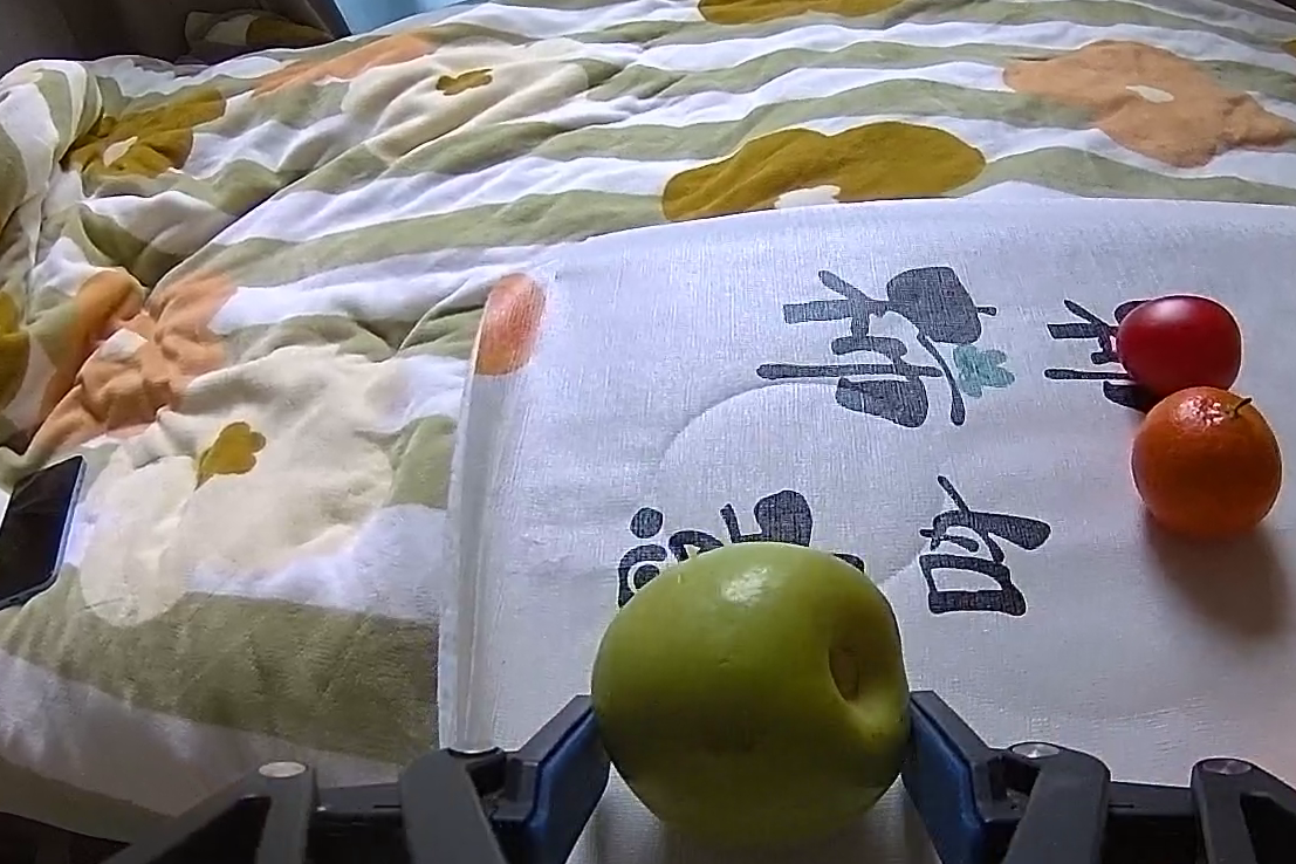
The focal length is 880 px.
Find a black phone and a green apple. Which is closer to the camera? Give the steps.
Black phone: at (26, 557), depth ≈ 45.0 cm
Green apple: at (748, 690), depth ≈ 11.9 cm
Compare the depths: 11.9 < 45.0
Closer: green apple
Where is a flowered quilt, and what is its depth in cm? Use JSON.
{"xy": [216, 283], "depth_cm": 65.6}
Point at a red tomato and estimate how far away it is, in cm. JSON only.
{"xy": [1178, 341], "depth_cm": 20.7}
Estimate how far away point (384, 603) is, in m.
0.416
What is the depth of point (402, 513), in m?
0.450
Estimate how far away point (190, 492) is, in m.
0.491
